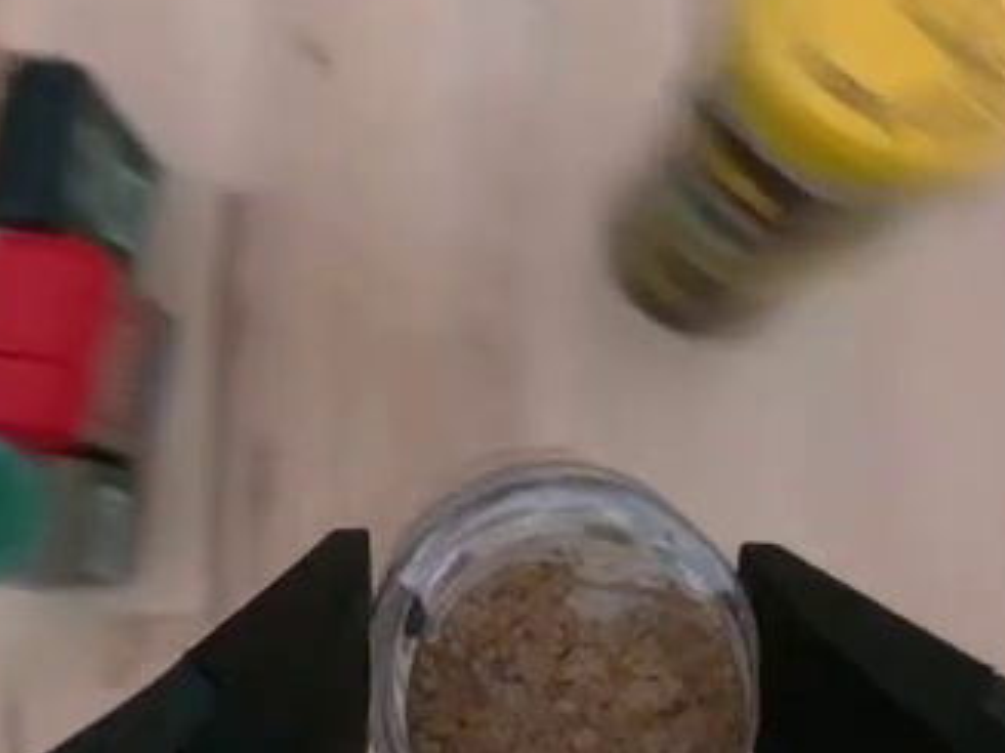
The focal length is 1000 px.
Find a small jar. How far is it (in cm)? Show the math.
Location: (567, 696)
Edges: (376, 670), (754, 670)
Apparent size = 754 - 376 = 378 px
Actual size ~ 3.3 cm
Depth = focal length * actual size / apparent size = 1000 * 3.3 / 378 = 8.7 cm
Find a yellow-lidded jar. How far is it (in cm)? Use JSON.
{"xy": [895, 47], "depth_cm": 13.6}
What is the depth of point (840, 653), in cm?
7.9
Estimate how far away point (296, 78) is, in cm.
40.5
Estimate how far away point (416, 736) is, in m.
0.086
